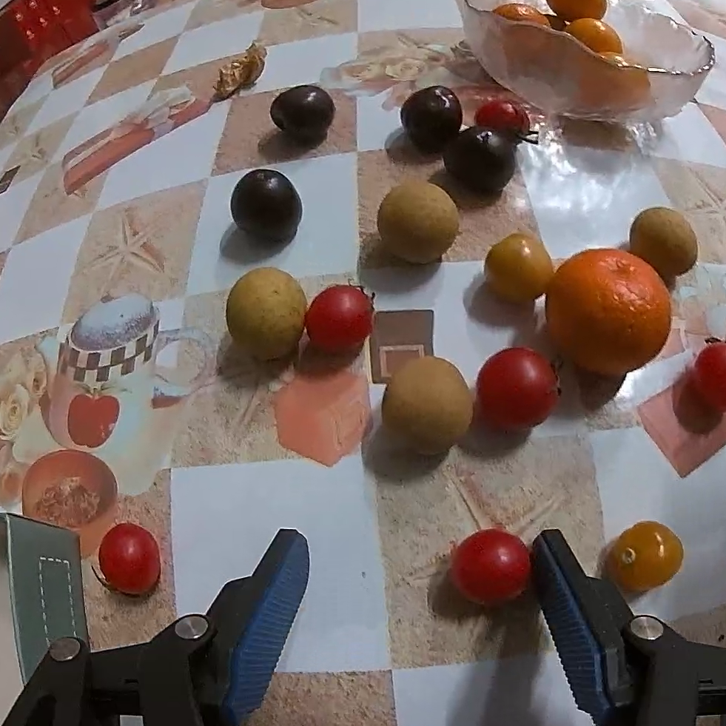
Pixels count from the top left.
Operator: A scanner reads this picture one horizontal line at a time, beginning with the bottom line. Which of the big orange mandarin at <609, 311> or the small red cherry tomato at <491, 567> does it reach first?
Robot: the small red cherry tomato
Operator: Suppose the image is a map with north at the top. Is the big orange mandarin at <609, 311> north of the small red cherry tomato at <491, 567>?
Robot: yes
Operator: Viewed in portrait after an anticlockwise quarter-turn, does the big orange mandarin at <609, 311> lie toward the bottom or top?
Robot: top
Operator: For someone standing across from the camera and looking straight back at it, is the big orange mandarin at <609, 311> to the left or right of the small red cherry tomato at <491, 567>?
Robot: left
